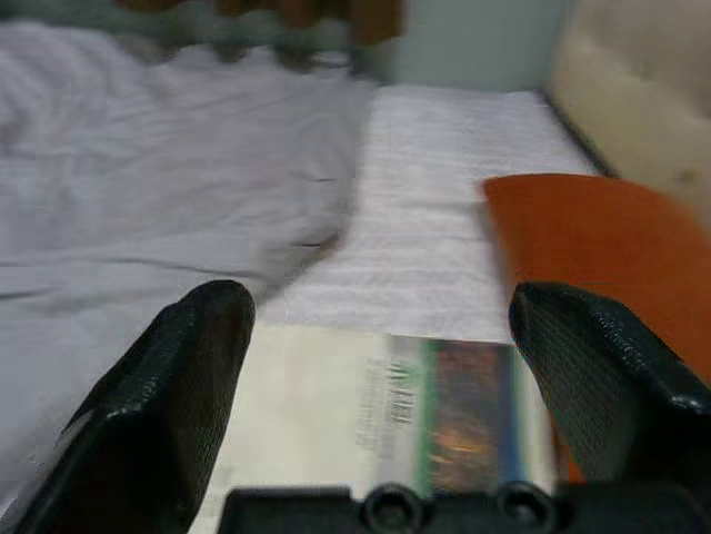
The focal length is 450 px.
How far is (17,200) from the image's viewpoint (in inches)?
21.33

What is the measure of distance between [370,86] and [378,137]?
0.575ft

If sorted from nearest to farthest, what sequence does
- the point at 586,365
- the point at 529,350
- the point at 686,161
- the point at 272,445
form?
the point at 586,365 → the point at 529,350 → the point at 272,445 → the point at 686,161

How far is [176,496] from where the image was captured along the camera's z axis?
6.9cm

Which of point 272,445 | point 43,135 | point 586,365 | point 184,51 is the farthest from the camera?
point 184,51

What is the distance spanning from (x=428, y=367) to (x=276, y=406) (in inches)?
5.61

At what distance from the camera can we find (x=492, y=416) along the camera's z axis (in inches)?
15.09

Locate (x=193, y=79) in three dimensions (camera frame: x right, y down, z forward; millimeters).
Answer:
(-302, -348, 841)

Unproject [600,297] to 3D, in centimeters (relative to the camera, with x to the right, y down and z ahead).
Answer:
(4.5, 0.6, 8.1)

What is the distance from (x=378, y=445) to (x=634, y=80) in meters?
0.656

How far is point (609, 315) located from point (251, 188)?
0.564 m

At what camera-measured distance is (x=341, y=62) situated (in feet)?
3.100

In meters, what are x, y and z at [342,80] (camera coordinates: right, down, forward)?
(-0.023, -0.366, 0.893)

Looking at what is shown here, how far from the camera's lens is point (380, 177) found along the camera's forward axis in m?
0.687

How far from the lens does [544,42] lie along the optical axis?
91.8cm

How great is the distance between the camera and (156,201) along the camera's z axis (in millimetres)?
561

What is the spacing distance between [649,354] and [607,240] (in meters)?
0.414

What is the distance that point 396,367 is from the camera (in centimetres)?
41.7

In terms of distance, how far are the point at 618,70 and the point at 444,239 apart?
0.430m

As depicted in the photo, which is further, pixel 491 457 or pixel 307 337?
pixel 307 337

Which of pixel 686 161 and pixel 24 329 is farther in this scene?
pixel 686 161

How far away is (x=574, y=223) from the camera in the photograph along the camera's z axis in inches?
17.98

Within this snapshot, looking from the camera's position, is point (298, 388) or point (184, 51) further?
point (184, 51)
